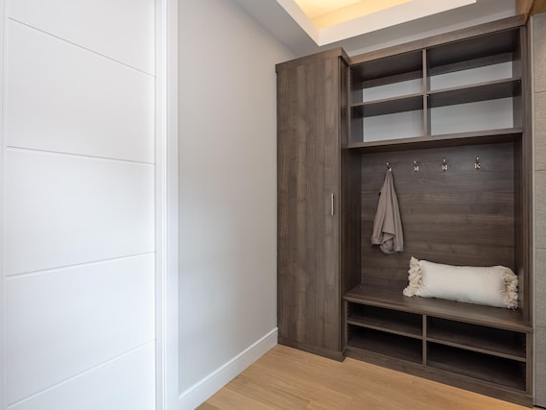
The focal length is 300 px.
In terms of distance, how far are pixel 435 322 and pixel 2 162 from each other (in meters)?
2.75

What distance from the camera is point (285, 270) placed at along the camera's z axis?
8.14ft

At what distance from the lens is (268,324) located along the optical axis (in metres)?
2.43

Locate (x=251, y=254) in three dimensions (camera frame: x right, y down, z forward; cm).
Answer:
(-16, 37, 225)

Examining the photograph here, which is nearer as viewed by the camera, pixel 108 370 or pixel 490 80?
pixel 108 370

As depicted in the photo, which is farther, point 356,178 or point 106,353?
point 356,178

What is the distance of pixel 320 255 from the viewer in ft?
7.58

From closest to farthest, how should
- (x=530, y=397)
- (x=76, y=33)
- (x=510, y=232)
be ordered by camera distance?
(x=76, y=33), (x=530, y=397), (x=510, y=232)

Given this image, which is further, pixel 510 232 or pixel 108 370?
pixel 510 232

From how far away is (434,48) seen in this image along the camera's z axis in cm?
210

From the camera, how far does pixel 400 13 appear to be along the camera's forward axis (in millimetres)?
2252

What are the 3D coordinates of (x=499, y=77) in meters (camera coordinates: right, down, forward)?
(1.65, -0.93, 2.19)

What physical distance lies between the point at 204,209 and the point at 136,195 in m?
0.44

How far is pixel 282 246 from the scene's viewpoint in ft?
8.20

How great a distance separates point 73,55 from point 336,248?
1886mm

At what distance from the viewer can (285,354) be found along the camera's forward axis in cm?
233

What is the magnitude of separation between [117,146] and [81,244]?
1.53 feet

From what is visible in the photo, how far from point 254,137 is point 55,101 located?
131cm

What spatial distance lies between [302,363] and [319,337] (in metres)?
0.23

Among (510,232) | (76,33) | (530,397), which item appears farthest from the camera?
(510,232)

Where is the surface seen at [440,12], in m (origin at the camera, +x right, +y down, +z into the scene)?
(1.19, -1.36, 2.12)

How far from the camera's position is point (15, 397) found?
109 cm

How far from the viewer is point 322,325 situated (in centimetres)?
229
